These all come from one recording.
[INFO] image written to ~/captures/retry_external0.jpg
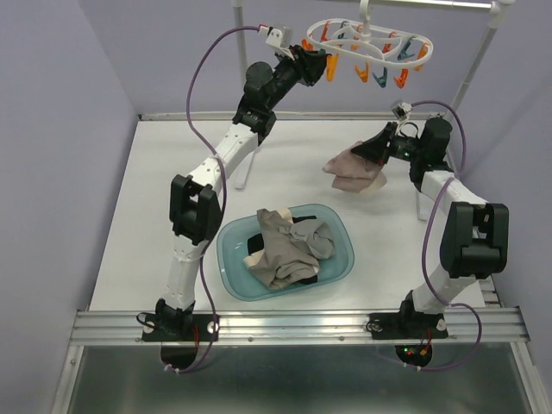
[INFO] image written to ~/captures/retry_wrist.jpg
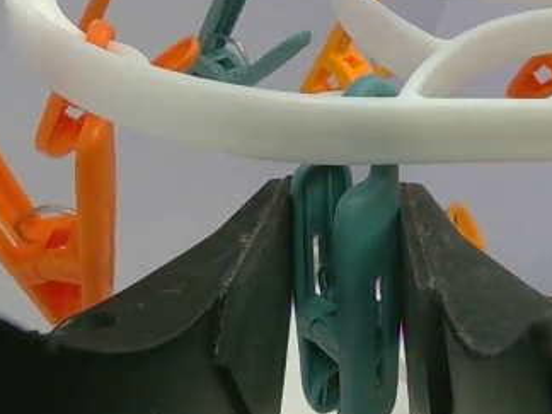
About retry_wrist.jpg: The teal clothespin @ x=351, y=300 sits 4.8in from the camera.
